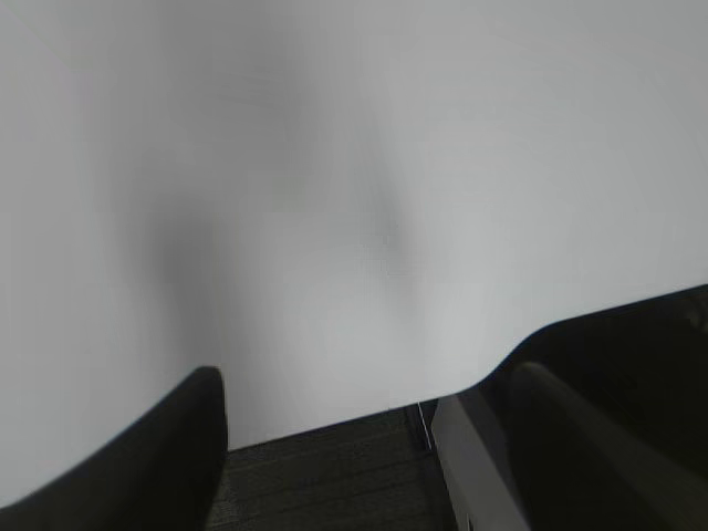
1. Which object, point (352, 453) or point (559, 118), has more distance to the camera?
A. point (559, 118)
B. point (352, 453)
B
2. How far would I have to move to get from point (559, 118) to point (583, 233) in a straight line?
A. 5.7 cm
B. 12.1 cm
A
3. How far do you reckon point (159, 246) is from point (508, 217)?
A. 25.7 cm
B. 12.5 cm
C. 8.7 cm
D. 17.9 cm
D
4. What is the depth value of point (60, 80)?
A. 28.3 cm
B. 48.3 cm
A
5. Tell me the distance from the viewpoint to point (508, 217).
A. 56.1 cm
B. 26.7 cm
B
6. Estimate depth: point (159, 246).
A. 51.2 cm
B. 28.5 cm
B
